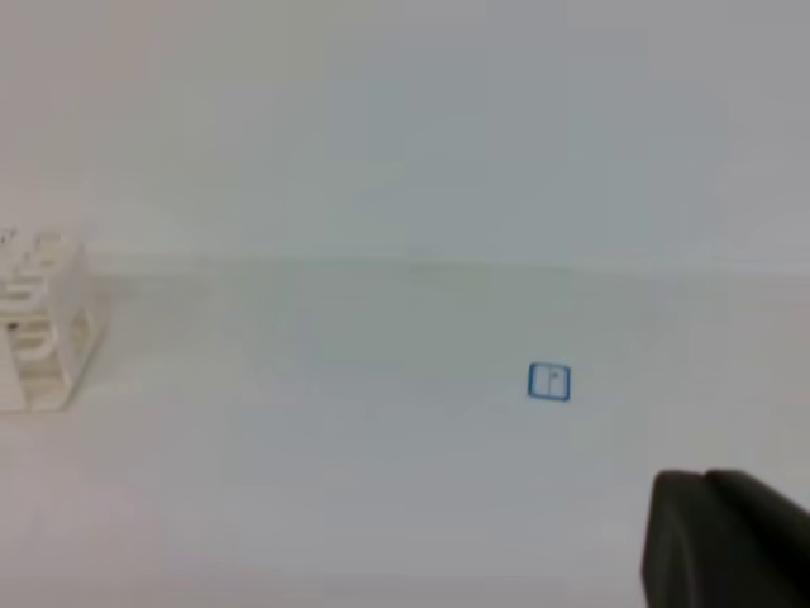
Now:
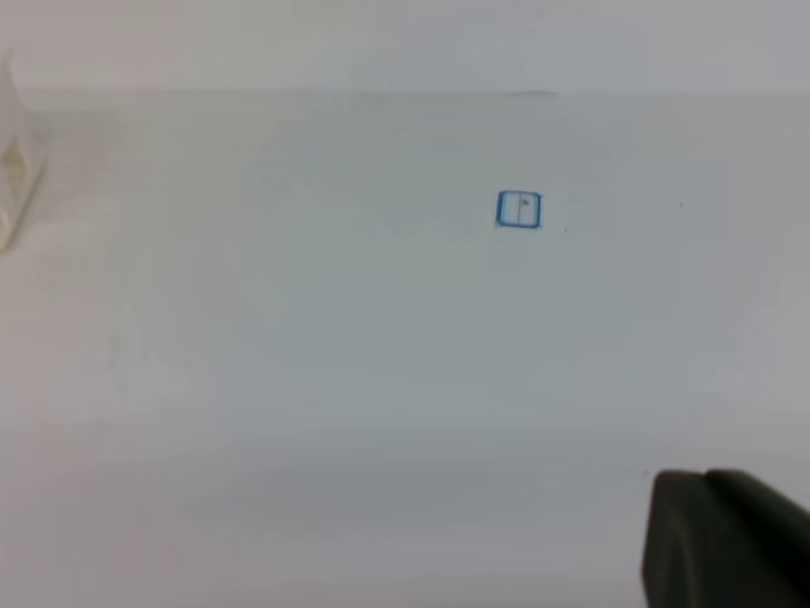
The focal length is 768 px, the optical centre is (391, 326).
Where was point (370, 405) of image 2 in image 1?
out of view
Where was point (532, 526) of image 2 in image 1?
out of view
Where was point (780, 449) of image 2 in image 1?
out of view
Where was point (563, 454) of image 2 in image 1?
out of view
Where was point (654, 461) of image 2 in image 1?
out of view
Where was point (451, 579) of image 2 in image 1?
out of view
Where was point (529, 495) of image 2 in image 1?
out of view
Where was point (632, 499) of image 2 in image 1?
out of view
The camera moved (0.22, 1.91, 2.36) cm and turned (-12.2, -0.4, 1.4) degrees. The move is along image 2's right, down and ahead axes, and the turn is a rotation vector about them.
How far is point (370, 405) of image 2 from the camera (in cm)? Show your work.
In image 1: out of view, so can't triangulate
Estimated depth ≈ 31.3 cm
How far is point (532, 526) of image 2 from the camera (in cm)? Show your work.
In image 1: out of view, so can't triangulate
Estimated depth ≈ 27.8 cm
